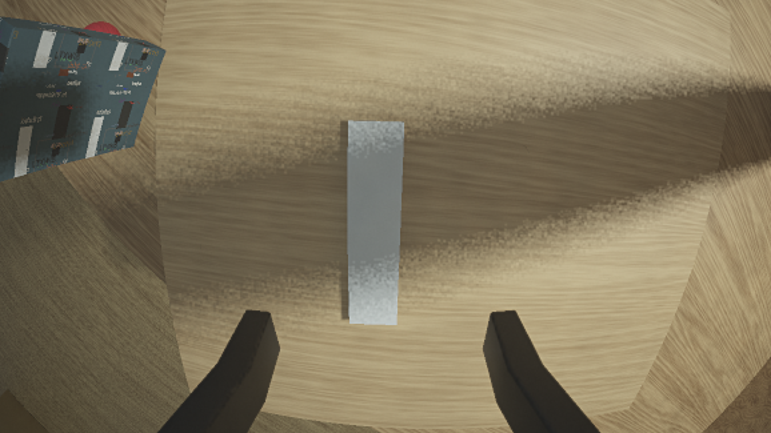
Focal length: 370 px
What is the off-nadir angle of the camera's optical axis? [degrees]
18°

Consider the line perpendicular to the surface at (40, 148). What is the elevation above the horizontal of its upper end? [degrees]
0°

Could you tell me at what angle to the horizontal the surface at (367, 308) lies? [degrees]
0°

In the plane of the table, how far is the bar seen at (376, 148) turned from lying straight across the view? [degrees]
89°

